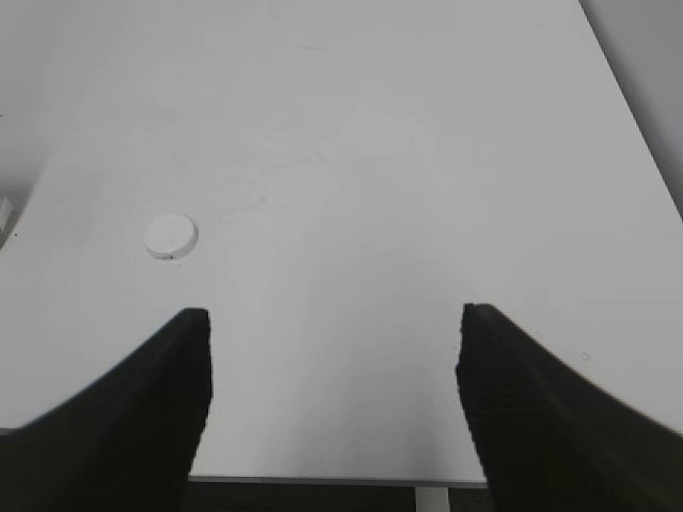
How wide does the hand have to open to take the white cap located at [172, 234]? 4.0 cm
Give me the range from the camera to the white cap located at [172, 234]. 40.8 cm
